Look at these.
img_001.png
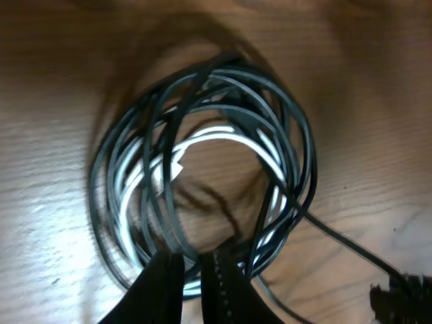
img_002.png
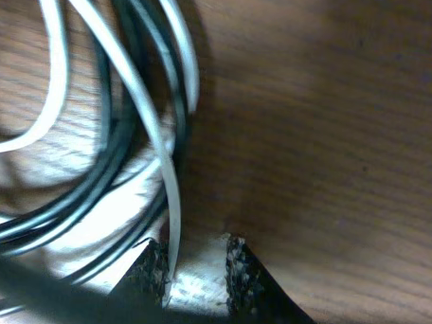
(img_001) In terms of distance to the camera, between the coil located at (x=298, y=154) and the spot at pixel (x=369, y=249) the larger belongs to the spot at pixel (x=369, y=249).
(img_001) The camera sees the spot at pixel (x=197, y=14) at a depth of 6.0 inches.
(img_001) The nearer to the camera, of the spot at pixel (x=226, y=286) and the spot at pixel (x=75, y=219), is the spot at pixel (x=226, y=286).
